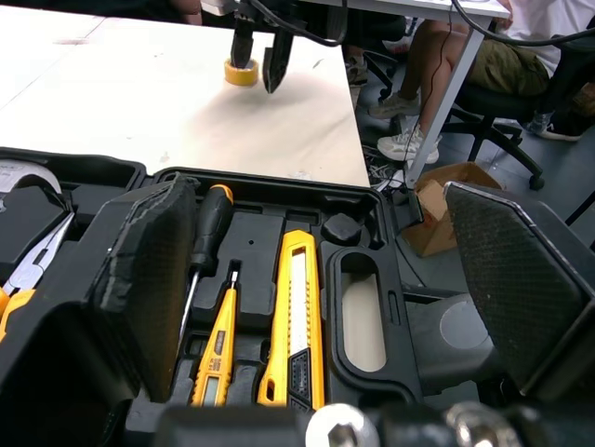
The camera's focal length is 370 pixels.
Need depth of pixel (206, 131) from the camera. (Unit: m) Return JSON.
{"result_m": 0.384}

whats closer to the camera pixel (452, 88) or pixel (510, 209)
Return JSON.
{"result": "pixel (510, 209)"}

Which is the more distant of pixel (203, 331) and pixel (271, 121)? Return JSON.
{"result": "pixel (271, 121)"}

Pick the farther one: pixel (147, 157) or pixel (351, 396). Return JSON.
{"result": "pixel (147, 157)"}

